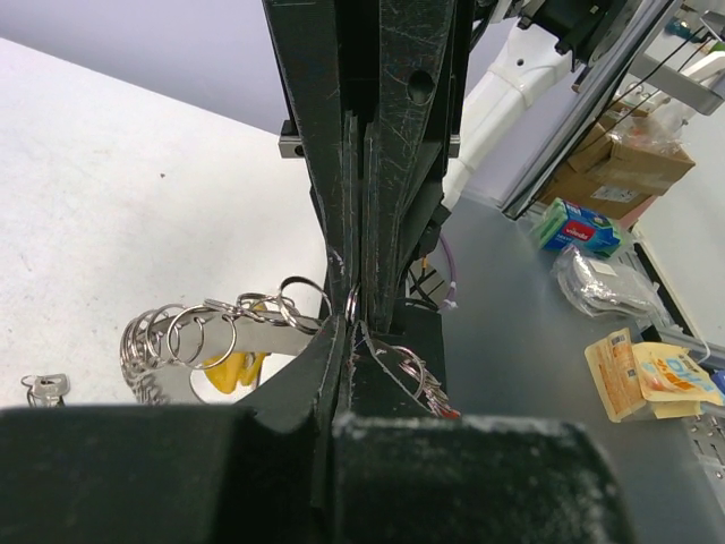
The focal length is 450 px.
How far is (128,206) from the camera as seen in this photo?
52.6cm

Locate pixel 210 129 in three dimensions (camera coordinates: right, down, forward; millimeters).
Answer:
(-231, -227, 683)

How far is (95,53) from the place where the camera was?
711mm

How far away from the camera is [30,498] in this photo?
0.030 m

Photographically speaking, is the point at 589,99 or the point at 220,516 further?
the point at 589,99

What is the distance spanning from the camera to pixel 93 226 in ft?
1.611

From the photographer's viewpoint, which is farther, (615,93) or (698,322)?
(698,322)

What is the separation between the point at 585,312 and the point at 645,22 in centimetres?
41.1

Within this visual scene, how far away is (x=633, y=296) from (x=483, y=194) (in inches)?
12.10

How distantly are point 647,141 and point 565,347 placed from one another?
21.33 inches

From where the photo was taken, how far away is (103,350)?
40.5cm

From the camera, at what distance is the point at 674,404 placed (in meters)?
0.564

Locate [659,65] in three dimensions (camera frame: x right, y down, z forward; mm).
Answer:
(444, -314, 652)

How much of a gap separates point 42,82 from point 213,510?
2.574 feet

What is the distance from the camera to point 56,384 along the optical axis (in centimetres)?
37.1

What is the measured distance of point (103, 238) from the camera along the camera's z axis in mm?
485

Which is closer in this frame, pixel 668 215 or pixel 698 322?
pixel 698 322

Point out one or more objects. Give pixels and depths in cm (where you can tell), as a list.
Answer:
- keyring [354,304]
- cardboard box [629,164]: 87.3 cm
- lone key [43,389]: 36.5 cm
